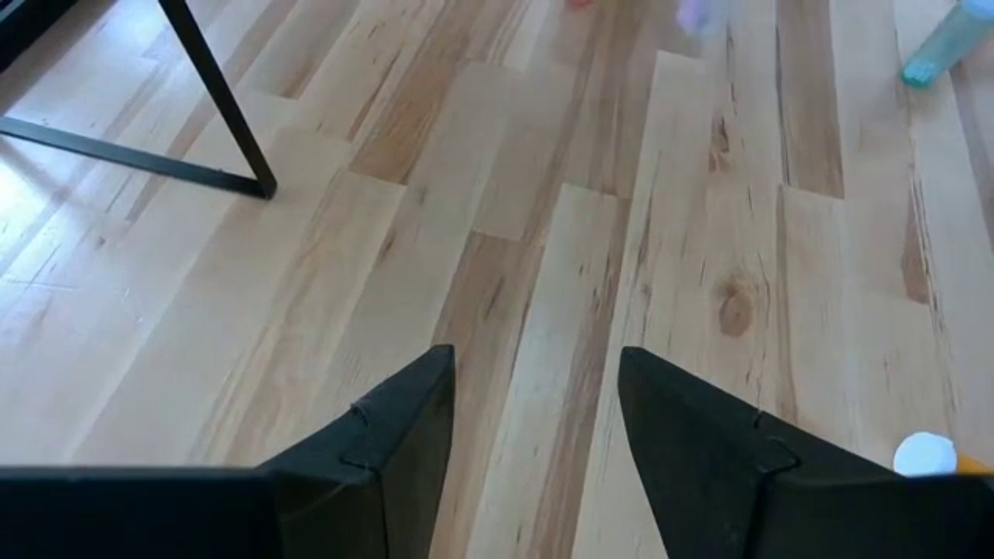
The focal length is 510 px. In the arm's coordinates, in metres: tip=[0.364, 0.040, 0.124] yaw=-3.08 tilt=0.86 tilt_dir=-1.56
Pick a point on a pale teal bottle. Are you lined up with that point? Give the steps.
Pale teal bottle: pixel (957, 36)
Going straight down, the gripper lands at: (506, 472)
Offset right in the image ≈ 0.299 m
Offset up in the image ≈ 0.271 m
Image right, in the arm's axes = (cos(yaw), sin(yaw)) = (cos(-3.08), sin(-3.08)) = (-0.998, -0.062)
Image up, in the arm's axes = (-sin(yaw), cos(yaw)) = (0.062, -0.998)
Move = offset right × image right + offset up × image up = 0.299 × (-0.998, -0.062) + 0.271 × (0.062, -0.998) = (-0.282, -0.289) m
Goal = tip + move = (0.364, 0.040) + (-0.282, -0.289) = (0.082, -0.249) m
Length of the move = √((-0.282)² + (-0.289)²) = 0.404 m
Lined up (within 0.02 m)? 0.404 ≥ 0.02, so no
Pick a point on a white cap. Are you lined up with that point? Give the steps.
White cap: pixel (926, 451)
Going straight down, the gripper lands at: (506, 472)
Offset right in the image ≈ 0.192 m
Offset up in the image ≈ 0.008 m
Image right, in the arm's axes = (cos(yaw), sin(yaw)) = (cos(-3.08), sin(-3.08)) = (-0.998, -0.062)
Image up, in the arm's axes = (-sin(yaw), cos(yaw)) = (0.062, -0.998)
Move = offset right × image right + offset up × image up = 0.192 × (-0.998, -0.062) + 0.008 × (0.062, -0.998) = (-0.191, -0.020) m
Goal = tip + move = (0.364, 0.040) + (-0.191, -0.020) = (0.173, 0.020) m
Length of the move = √((-0.191)² + (-0.020)²) = 0.192 m
Lined up (within 0.02 m)? 0.192 ≥ 0.02, so no
